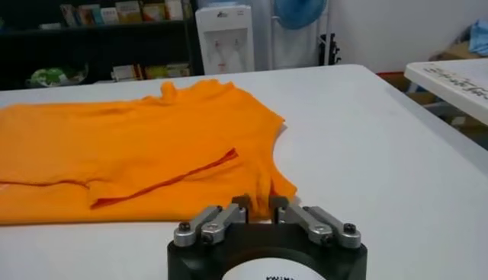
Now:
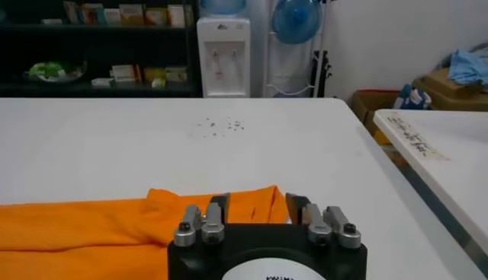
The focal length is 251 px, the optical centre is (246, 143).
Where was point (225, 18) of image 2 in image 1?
[224, 6]
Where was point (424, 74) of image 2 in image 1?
[440, 51]
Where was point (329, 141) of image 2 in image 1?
[354, 103]
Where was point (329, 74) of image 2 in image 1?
[337, 58]
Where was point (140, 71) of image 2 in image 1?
[141, 70]
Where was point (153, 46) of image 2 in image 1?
[153, 43]
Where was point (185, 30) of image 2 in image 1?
[184, 22]
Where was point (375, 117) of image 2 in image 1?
[407, 71]
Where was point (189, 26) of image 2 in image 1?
[188, 18]
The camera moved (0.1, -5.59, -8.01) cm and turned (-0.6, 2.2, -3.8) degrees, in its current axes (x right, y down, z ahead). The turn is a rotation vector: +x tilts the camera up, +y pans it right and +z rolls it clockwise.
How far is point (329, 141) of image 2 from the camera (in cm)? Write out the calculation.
Match in image 1: (354, 103)
Lens distortion: small
Without the rotation = (354, 103) rotated by (0.6, -2.2, 3.8) degrees = (345, 108)
Parallax in y = 108 - 141 = -33 px
Pixels from centre = 108 - 143 = -35 px
Depth = (focal length * move down - pixels from centre * move ahead) / parallax = (251 * (-5.59) - (-35) * (-8.01)) / (-33) = (-1403.09 - 280.35) / (-33) = -1683.44 / (-33) = 51.0 cm
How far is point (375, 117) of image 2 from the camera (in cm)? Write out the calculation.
Match in image 1: (407, 71)
Lens distortion: small
Without the rotation = (407, 71) rotated by (0.6, -2.2, 3.8) degrees = (399, 80)
Parallax in y = 80 - 117 = -37 px
Pixels from centre = 80 - 143 = -63 px
Depth = (focal length * move down - pixels from centre * move ahead) / parallax = (251 * (-5.59) - (-63) * (-8.01)) / (-37) = (-1403.09 - 504.63) / (-37) = -1907.72 / (-37) = 51.6 cm
